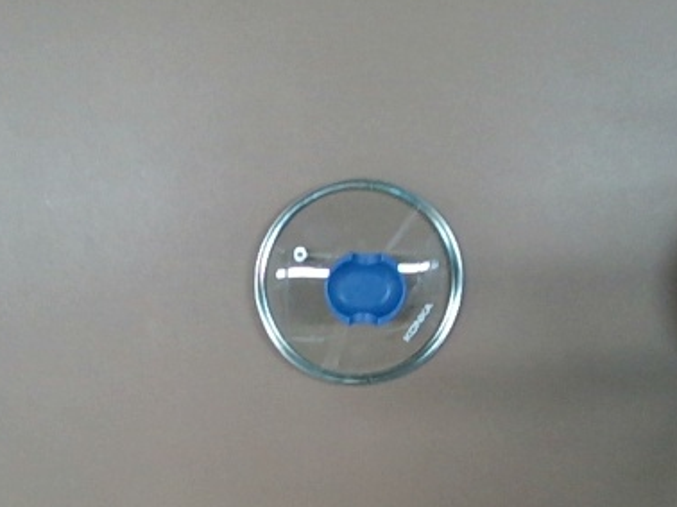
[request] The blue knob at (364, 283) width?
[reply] Approximately 60 mm.
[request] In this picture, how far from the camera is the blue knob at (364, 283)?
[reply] The camera is 530 mm from the blue knob at (364, 283).
